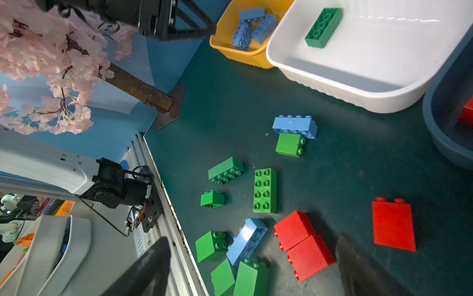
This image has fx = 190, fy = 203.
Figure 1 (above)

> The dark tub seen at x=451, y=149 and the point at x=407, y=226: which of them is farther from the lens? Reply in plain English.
Of the dark tub seen at x=451, y=149 and the point at x=407, y=226, the more distant from the viewpoint is the point at x=407, y=226.
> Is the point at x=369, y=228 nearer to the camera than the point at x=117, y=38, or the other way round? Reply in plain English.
Between the point at x=369, y=228 and the point at x=117, y=38, the nearer to the camera turns out to be the point at x=369, y=228.
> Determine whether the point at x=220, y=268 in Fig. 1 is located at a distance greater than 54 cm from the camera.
No
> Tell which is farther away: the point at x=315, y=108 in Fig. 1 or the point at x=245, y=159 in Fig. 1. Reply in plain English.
Between the point at x=315, y=108 in Fig. 1 and the point at x=245, y=159 in Fig. 1, the greater distance from the camera belongs to the point at x=245, y=159 in Fig. 1.
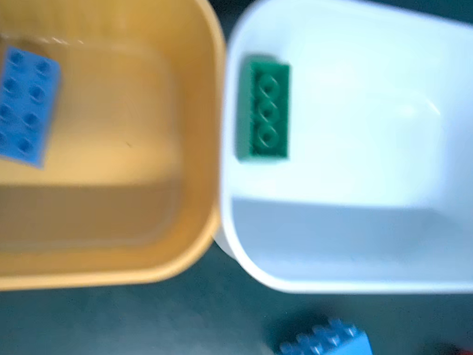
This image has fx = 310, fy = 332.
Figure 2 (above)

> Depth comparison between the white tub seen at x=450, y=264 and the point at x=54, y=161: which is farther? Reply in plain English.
Seen from the camera, of the white tub seen at x=450, y=264 and the point at x=54, y=161 the further one is the white tub seen at x=450, y=264.
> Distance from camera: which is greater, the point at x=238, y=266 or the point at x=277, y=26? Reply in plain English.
As for the point at x=238, y=266 and the point at x=277, y=26, the farther away is the point at x=238, y=266.
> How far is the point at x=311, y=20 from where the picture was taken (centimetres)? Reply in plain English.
From the lens, the point at x=311, y=20 is about 22.4 cm away.
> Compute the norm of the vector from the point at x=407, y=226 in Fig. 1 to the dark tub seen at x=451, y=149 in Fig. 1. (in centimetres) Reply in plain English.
The segment joining the point at x=407, y=226 in Fig. 1 and the dark tub seen at x=451, y=149 in Fig. 1 has a length of 7.4 cm.
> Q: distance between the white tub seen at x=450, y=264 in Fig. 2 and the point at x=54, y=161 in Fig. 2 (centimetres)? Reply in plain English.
A straight line from the white tub seen at x=450, y=264 in Fig. 2 to the point at x=54, y=161 in Fig. 2 would be 31.9 cm long.
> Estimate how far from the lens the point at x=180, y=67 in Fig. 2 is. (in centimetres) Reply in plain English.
The depth of the point at x=180, y=67 in Fig. 2 is 23.2 cm.
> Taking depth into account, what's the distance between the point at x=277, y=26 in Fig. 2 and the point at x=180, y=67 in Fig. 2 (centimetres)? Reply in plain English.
The vector from the point at x=277, y=26 in Fig. 2 to the point at x=180, y=67 in Fig. 2 has a length of 6.6 cm.
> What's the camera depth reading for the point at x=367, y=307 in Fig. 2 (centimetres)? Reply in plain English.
The distance between the lens and the point at x=367, y=307 in Fig. 2 is 30.0 cm.
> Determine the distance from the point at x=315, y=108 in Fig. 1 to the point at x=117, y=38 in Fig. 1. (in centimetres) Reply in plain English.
Between the point at x=315, y=108 in Fig. 1 and the point at x=117, y=38 in Fig. 1, the distance is 57.9 cm.
